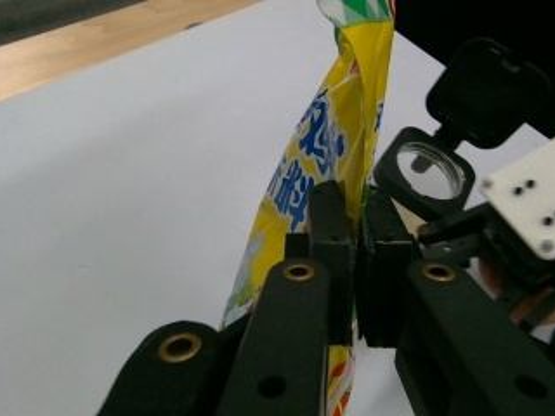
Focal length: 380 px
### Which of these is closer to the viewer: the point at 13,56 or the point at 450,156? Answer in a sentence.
Of the point at 13,56 and the point at 450,156, the shallower in depth is the point at 450,156.

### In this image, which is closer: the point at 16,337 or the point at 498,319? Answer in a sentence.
Depth-wise, of the point at 16,337 and the point at 498,319, the nearer is the point at 498,319.

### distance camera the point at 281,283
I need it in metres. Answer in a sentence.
The range from the camera to the point at 281,283 is 0.071 m.

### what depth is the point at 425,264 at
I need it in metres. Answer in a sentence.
The point at 425,264 is at a depth of 0.074 m.

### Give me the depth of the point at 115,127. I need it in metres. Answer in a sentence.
From the lens, the point at 115,127 is about 0.340 m away.

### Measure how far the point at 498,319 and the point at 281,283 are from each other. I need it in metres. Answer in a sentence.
The 3D distance between the point at 498,319 and the point at 281,283 comes to 0.037 m.

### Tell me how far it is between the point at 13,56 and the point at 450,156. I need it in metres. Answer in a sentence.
Taking depth into account, the point at 13,56 and the point at 450,156 are 0.417 m apart.

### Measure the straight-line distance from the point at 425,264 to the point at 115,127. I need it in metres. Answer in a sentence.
The distance from the point at 425,264 to the point at 115,127 is 0.327 m.

